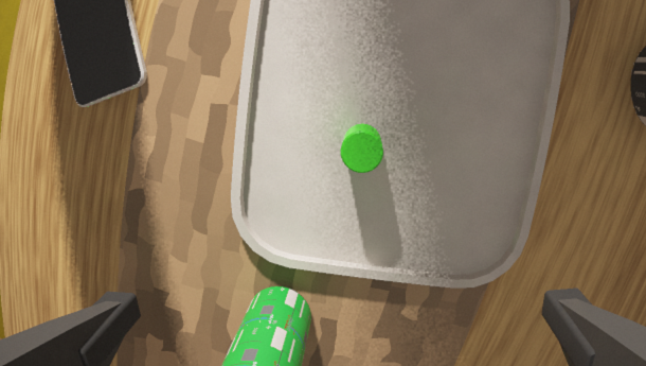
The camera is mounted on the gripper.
1. Could you estimate how far the spot at pixel (503, 299) is from the camera? Round it.
Somewhere near 36 centimetres.
2. Determine whether the phone near (95, 18) or the spot at pixel (317, 328) is closer to the camera.
The phone near (95, 18), it seems.
3. Please give distance of the tray near (411, 75) from the spot at pixel (214, 288). Round it.
The distance is about 24 centimetres.
4. Is the spot at pixel (214, 288) or the tray near (411, 75) the nearer one?
The tray near (411, 75) is nearer the lens.
5. What's the camera's distance to the cylinder near (361, 149)? Round it.
That's 30 centimetres.
